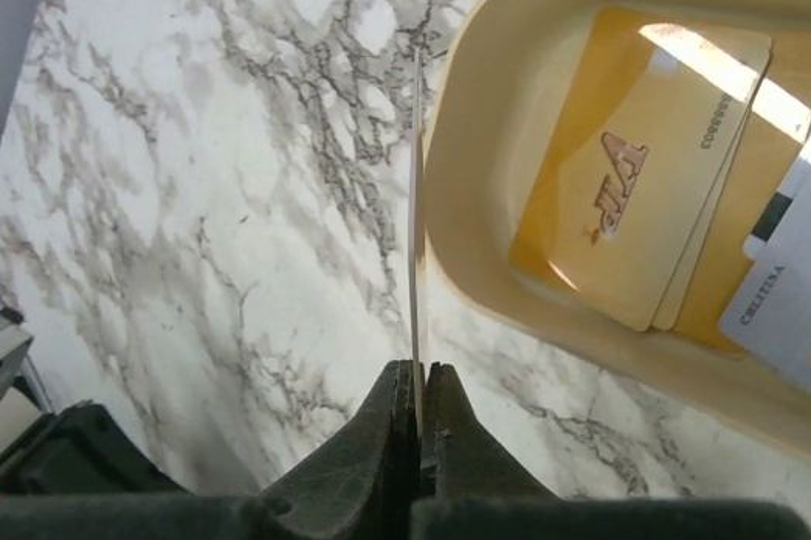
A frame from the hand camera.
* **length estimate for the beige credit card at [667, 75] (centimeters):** 8.4
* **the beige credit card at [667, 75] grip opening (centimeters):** 5.2
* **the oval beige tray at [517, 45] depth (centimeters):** 20.3
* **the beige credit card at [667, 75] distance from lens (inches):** 7.5
